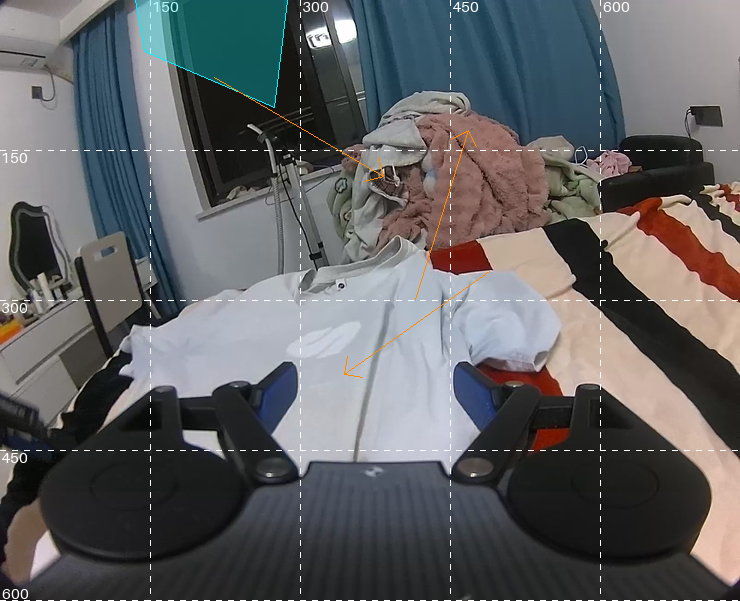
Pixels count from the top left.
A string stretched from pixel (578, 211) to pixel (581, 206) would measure 0.023 m.
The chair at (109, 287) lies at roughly 1.054 m from the camera.
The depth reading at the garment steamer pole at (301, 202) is 1.354 m.
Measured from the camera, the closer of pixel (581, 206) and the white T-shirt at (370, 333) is the white T-shirt at (370, 333).
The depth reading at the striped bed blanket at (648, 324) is 0.297 m.
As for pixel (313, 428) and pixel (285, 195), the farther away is pixel (285, 195).
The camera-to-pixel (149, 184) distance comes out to 1.538 m.
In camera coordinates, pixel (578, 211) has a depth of 1.038 m.
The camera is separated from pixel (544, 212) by 1.060 m.
